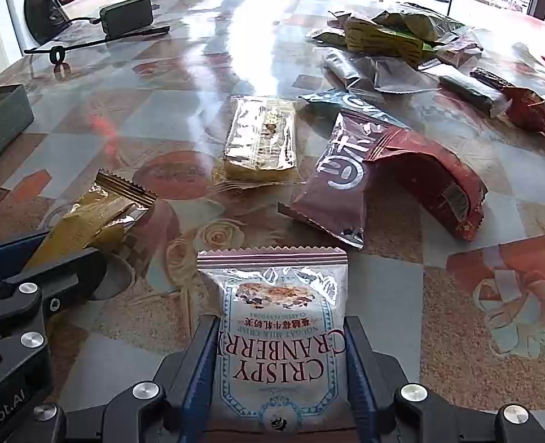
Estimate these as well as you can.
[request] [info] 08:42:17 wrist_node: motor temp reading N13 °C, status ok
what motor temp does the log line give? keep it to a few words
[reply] N13 °C
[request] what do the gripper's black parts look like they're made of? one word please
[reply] plastic
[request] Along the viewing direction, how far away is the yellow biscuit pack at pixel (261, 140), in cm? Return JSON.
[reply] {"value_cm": 17.1}
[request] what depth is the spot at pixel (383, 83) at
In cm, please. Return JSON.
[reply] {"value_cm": 21.6}
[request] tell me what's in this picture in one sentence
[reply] a black gripper is over a shiny tiled-looking surface with several shiny wrapped packets scattered across it.
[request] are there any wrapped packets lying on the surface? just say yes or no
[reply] yes
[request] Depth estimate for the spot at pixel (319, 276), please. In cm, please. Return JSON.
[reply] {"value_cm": 12.0}
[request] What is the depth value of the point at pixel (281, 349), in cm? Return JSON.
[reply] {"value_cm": 9.7}
